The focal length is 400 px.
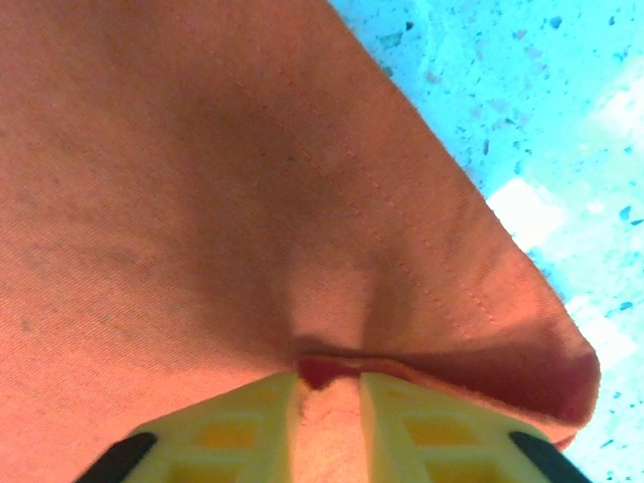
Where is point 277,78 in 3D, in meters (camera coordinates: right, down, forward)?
(-0.008, -0.031, 0.072)

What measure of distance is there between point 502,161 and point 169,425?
3.11 inches

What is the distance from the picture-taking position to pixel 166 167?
0.261 feet

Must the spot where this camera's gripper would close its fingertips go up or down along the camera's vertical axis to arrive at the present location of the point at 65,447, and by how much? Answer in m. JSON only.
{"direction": "down", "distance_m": 0.024}

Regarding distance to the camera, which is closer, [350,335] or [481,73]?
[481,73]

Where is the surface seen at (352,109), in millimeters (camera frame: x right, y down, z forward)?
(5, -26, 74)

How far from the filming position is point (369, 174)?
0.079m

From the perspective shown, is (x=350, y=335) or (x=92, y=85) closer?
(x=92, y=85)

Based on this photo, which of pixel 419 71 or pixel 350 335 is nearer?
pixel 419 71

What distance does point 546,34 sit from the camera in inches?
2.73

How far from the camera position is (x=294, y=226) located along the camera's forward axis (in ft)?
0.276

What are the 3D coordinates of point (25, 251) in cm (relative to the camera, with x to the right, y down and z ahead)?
(-6.7, 0.1, 8.8)

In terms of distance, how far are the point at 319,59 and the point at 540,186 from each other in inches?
2.02

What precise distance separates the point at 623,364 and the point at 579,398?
0.071ft

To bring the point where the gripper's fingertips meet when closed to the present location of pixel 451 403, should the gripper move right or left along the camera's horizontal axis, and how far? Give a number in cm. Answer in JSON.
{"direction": "right", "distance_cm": 2.2}

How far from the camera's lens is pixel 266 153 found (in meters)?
0.078

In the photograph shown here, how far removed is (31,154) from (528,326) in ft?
0.372

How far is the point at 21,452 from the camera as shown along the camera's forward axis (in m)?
0.115

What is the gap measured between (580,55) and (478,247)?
0.129ft

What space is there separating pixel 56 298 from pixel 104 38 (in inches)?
2.36

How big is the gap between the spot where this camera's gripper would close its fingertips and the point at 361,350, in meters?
0.012

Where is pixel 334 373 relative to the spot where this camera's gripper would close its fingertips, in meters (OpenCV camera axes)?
(0.001, -0.003, 0.003)

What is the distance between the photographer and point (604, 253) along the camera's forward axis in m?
0.086

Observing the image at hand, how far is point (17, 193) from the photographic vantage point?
0.271ft

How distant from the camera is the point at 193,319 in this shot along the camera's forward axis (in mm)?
94
